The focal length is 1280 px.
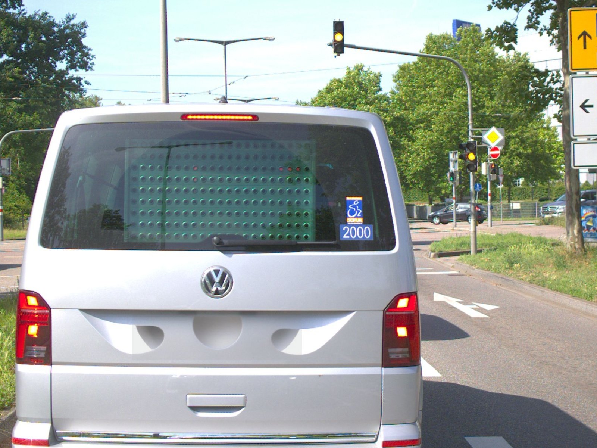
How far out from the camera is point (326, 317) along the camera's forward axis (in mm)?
5388

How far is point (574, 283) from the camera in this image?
21.7 m

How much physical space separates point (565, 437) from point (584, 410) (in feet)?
3.34

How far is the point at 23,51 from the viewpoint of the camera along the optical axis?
255 feet

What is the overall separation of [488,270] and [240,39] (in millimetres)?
42035

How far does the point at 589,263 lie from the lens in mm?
26517

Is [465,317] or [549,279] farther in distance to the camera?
[549,279]

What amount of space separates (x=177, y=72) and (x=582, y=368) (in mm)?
20992

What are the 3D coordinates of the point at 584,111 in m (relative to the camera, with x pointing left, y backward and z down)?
(-5.22, -23.37, -2.05)

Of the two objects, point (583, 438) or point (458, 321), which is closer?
point (583, 438)

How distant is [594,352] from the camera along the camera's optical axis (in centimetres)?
1336

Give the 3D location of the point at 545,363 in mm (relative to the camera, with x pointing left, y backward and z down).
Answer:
(-2365, -12252, 1325)

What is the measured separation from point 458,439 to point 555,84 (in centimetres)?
2018

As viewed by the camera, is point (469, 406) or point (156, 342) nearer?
point (156, 342)

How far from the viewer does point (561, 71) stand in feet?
90.2

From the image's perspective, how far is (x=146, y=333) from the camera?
5.43 meters

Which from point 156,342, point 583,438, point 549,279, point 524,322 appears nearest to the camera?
point 156,342

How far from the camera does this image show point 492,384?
10.9 meters

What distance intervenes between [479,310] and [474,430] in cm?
1017

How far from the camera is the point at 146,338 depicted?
5.38 meters

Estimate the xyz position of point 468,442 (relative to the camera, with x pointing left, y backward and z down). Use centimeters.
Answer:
(-108, -815, 138)

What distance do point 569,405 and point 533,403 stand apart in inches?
10.8

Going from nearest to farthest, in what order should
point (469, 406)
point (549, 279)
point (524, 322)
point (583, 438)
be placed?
1. point (583, 438)
2. point (469, 406)
3. point (524, 322)
4. point (549, 279)
